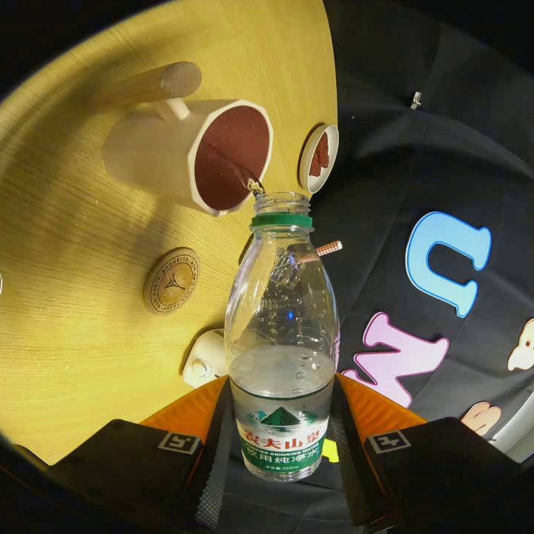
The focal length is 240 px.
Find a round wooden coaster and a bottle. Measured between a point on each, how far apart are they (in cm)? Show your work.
Round wooden coaster: pixel (175, 273), depth ≈ 26.4 cm
Bottle: pixel (280, 308), depth ≈ 10.2 cm
Gap across the image ≈ 12.8 cm
Depth gap = 26.4 - 10.2 = 16.2 cm
Total distance = √(gap across the image² + depth gap²) = √(12.8² + 16.2²) = 20.6 cm
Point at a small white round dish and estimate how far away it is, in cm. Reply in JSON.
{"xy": [310, 180], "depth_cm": 54.5}
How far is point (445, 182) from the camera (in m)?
0.63
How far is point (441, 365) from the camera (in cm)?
57.6
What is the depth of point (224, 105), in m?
0.08
